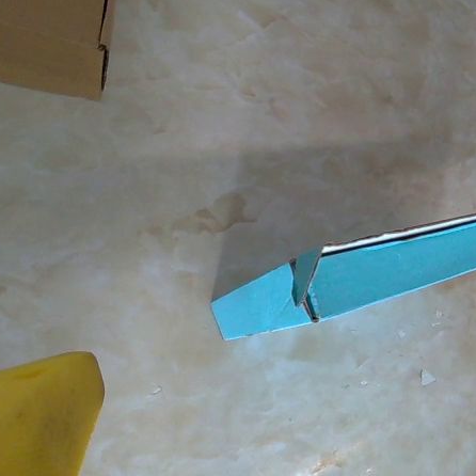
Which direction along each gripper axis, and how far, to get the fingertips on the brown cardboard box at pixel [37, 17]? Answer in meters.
0.153 metres left, 0.074 metres up, 0.196 metres forward

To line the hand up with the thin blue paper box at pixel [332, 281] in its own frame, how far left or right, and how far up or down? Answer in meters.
0.013 metres right, 0.032 metres down

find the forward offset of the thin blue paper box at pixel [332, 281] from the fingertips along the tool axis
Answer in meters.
roughly 0.086 metres

